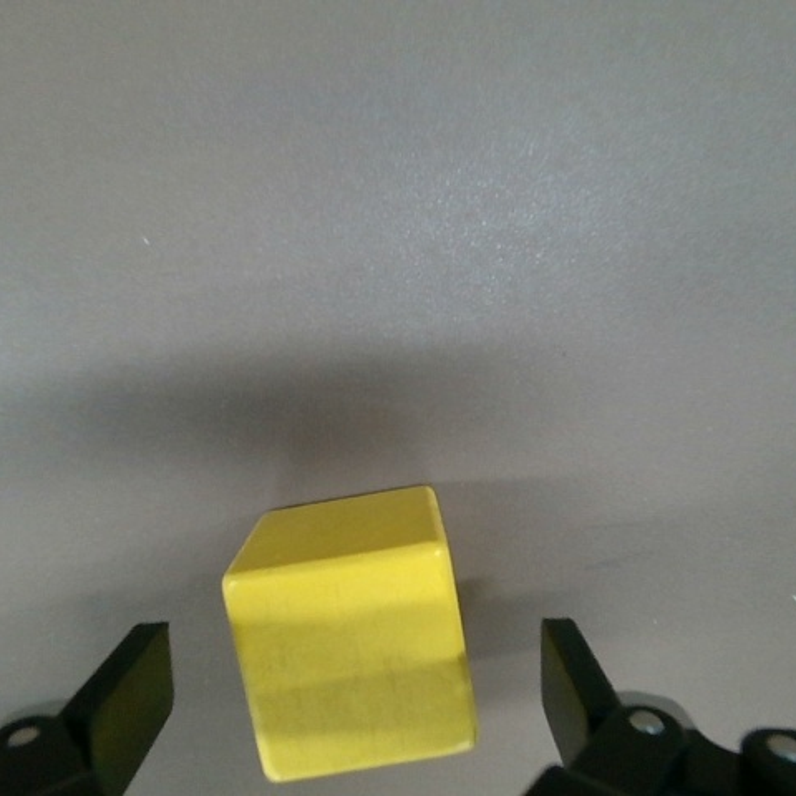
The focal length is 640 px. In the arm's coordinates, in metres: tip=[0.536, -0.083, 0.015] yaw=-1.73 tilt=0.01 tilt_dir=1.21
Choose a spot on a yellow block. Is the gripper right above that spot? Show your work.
Yellow block: at (340, 597)
Where the gripper would land: (356, 634)
Offset right in the picture: about -0.002 m
Offset up in the picture: about 0.019 m
Picture right, in the arm's axes = (cos(yaw), sin(yaw)) = (cos(-1.73), sin(-1.73)) = (-0.159, -0.987)
Picture up, in the arm's axes = (-sin(yaw), cos(yaw)) = (0.987, -0.159)
Move = offset right * picture right + offset up * picture up = -0.002 * (-0.159, -0.987) + 0.019 * (0.987, -0.159) = (0.019, -0.001) m
Goal = tip + move = (0.536, -0.083) + (0.019, -0.001) = (0.555, -0.084) m
Distance to move = sqrt(0.019^2 + (-0.001)^2) = 0.019 m
Lined up (within 0.02 m)? 0.019 < 0.02, so yes
